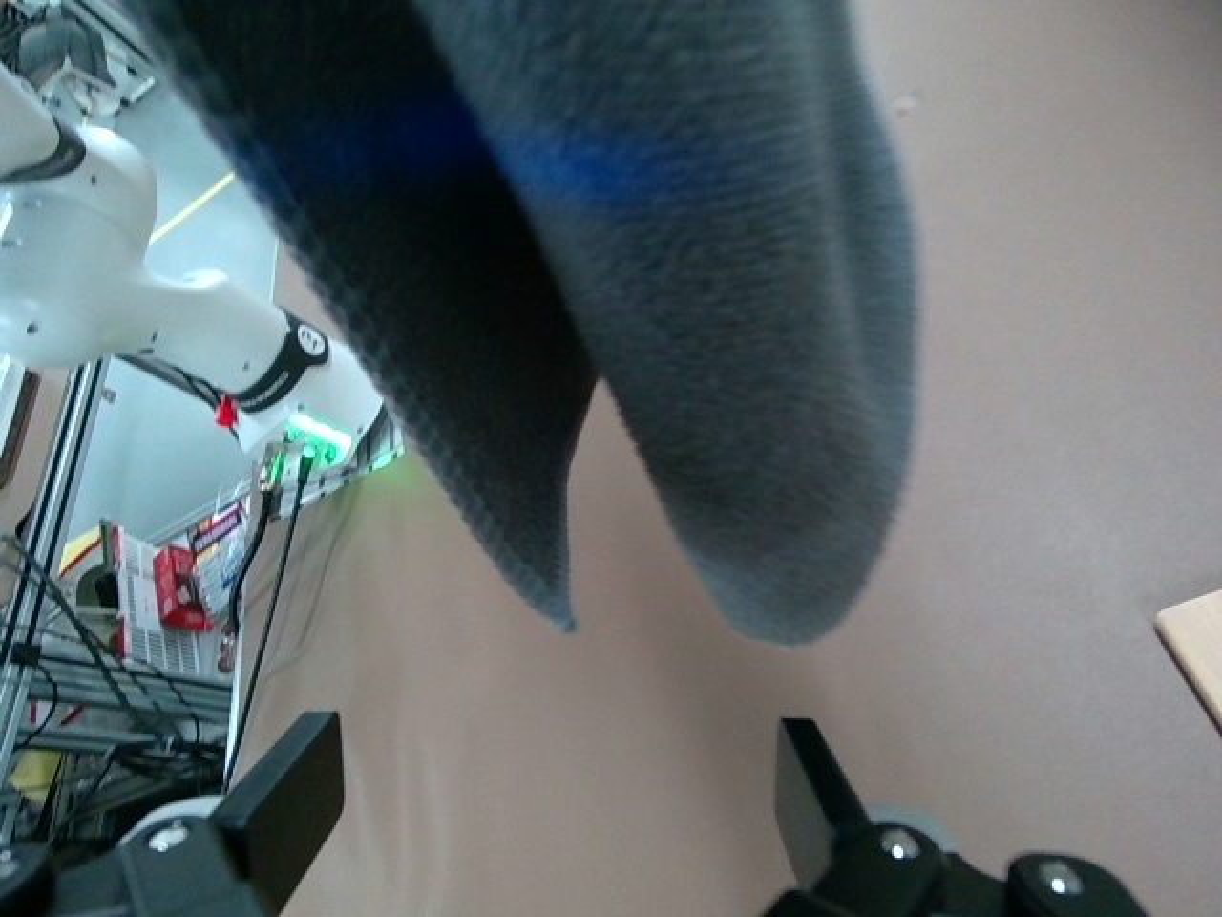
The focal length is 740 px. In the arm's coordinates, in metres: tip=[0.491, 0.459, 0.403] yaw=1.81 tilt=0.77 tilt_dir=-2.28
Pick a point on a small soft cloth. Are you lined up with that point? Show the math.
Small soft cloth: at (531, 199)
Spot straight below the gripper: (901, 801)
Offset right in the image ≈ 0.044 m (measured in the arm's xy plane; from this camera angle, the point appears left of the landing spot)
Offset up in the image ≈ 0.065 m
Image right, in the arm's axes = (cos(yaw), sin(yaw)) = (cos(1.81), sin(1.81)) = (-0.237, 0.972)
Image up, in the arm's axes = (-sin(yaw), cos(yaw)) = (-0.972, -0.237)
Move = offset right × image right + offset up × image up = 0.044 × (-0.237, 0.972) + 0.065 × (-0.972, -0.237) = (-0.074, 0.027) m
Goal = tip + move = (0.491, 0.459) + (-0.074, 0.027) = (0.417, 0.486) m
Distance to move = √((-0.074)² + 0.027²) = 0.079 m
Lined up (within 0.02 m)? 0.079 ≥ 0.02, so no
